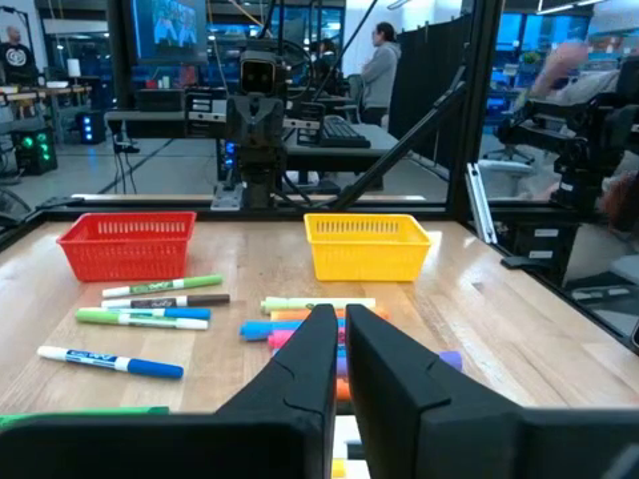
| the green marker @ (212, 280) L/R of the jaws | left |
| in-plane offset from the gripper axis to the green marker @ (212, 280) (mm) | 109 left; 162 down |
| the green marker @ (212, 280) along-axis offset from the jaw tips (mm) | 375 |
